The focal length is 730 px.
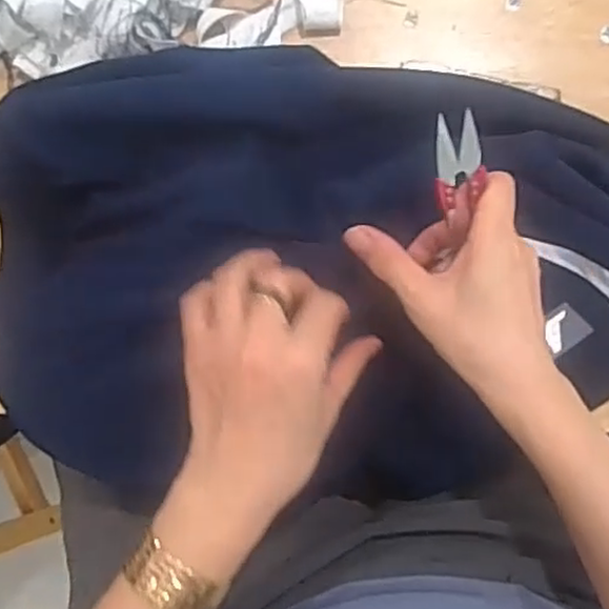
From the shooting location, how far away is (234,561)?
359 mm

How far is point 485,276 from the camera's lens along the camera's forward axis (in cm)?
37.6

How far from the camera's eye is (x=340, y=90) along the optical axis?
1.389ft

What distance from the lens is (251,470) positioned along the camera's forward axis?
35.7 centimetres

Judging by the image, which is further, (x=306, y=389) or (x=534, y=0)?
(x=534, y=0)

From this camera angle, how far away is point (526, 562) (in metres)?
0.427

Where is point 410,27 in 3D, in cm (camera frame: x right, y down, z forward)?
(7.1, -18.4, 47.8)

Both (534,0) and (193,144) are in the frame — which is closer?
(193,144)

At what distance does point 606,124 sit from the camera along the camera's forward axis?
448 mm

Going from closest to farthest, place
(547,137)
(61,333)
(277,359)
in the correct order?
1. (277,359)
2. (61,333)
3. (547,137)

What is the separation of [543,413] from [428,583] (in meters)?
0.117

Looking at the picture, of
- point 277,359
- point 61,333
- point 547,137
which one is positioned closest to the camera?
point 277,359

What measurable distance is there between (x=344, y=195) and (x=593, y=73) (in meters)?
0.194

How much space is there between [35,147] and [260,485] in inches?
8.59

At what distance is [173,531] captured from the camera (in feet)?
1.168

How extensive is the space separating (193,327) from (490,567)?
0.716ft

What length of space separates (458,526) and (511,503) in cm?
3.9

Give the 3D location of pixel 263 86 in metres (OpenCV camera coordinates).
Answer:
(-0.023, -0.125, 0.417)

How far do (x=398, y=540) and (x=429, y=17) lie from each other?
13.18 inches

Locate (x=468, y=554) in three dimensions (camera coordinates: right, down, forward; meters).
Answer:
(0.096, 0.146, 0.425)

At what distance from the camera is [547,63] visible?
475 millimetres

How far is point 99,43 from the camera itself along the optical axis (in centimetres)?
47.3

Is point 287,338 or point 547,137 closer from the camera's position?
point 287,338
